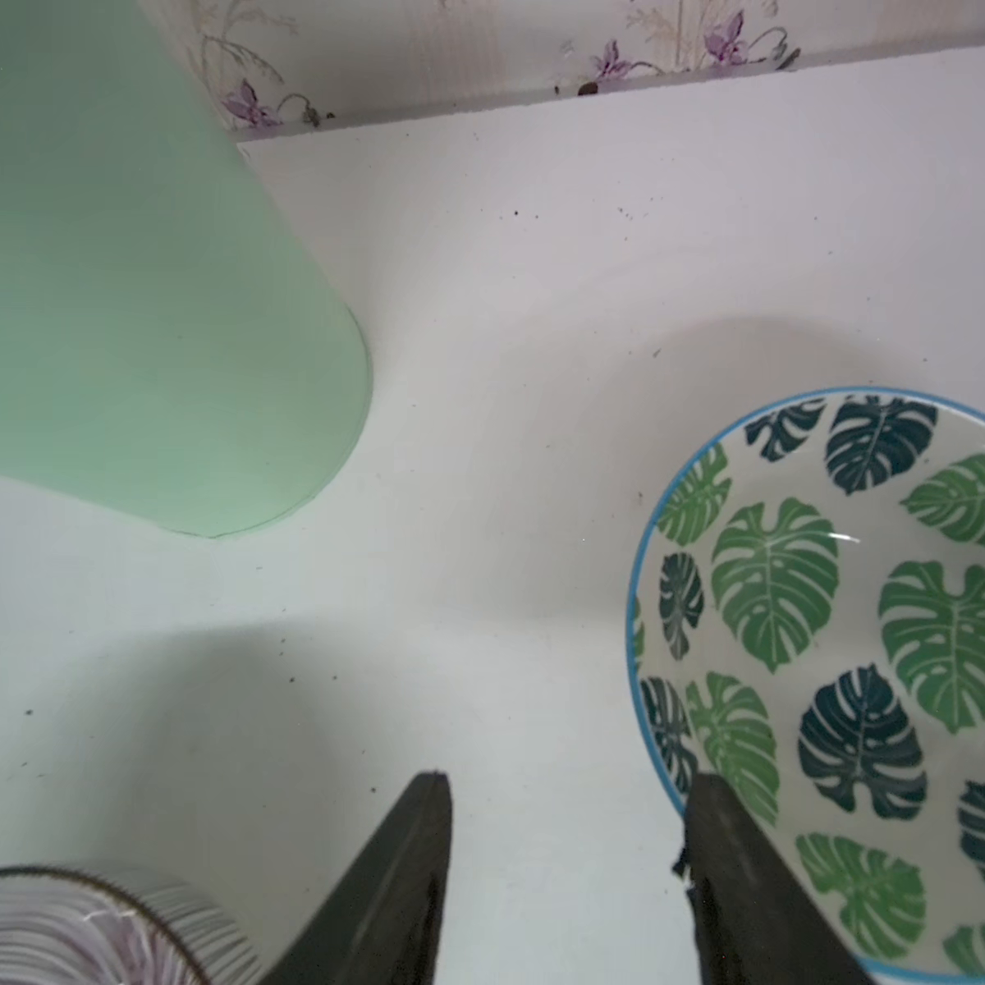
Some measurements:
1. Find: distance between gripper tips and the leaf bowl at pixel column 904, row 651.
Roughly 5.4 inches
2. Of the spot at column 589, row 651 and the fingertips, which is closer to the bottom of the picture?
The fingertips
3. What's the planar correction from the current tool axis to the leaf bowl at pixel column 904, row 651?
4.3 inches to the right / 1.3 inches down
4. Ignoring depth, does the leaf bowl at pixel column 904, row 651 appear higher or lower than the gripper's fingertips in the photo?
Higher
